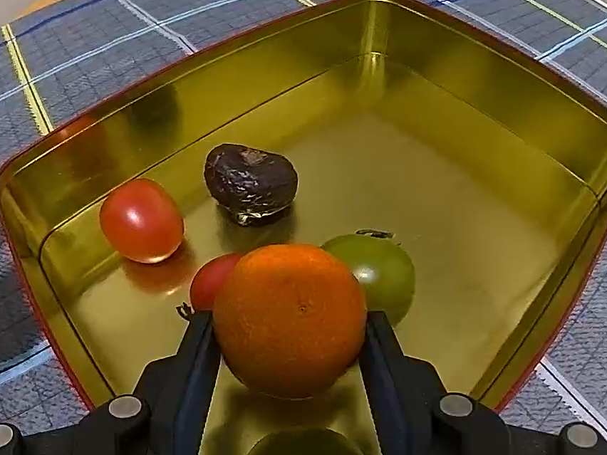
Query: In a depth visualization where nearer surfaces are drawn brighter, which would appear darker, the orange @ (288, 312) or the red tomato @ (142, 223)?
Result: the red tomato
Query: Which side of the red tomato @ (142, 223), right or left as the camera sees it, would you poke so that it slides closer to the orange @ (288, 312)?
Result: left
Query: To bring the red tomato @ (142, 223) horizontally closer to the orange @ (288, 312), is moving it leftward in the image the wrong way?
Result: yes
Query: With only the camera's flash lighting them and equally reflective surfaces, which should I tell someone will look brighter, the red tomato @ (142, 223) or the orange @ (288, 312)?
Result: the orange
